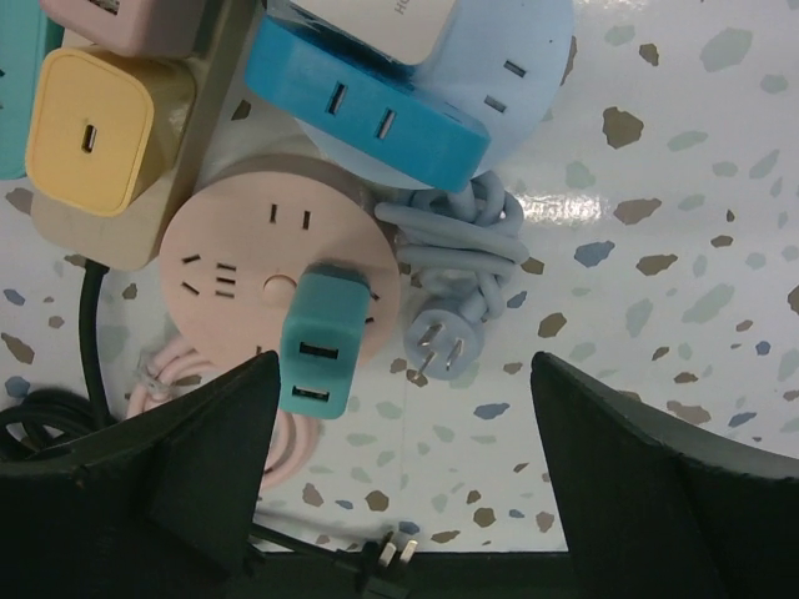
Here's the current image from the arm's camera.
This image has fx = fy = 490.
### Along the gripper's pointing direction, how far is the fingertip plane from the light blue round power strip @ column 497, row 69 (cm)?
8.2 centimetres

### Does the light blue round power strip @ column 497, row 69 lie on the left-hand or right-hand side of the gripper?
right

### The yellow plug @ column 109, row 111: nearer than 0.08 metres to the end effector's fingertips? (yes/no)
no

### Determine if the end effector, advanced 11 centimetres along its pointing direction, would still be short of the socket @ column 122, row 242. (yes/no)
no

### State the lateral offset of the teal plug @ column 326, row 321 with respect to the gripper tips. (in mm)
left: 25 millimetres

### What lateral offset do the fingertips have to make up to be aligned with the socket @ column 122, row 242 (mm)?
left: 112 millimetres

